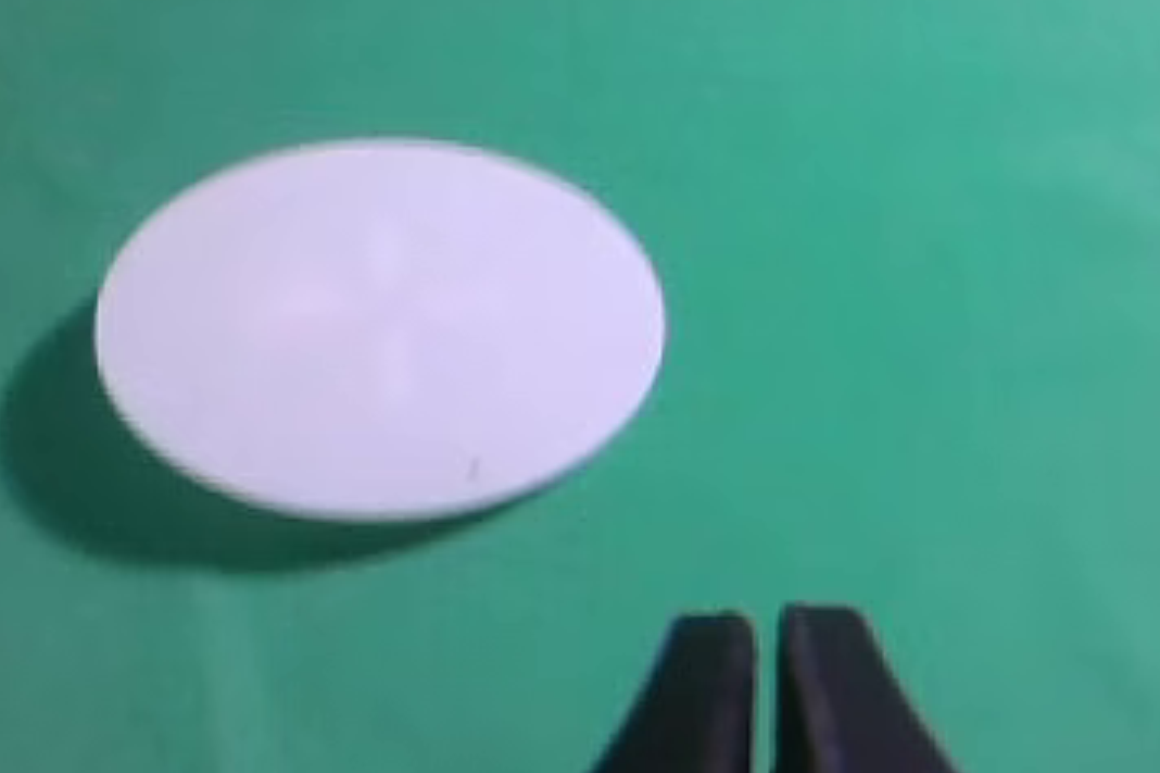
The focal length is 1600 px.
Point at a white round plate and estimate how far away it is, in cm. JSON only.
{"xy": [392, 331], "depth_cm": 34.8}
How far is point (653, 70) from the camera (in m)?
0.45
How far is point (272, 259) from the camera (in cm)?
36.1
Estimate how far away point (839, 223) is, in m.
0.39
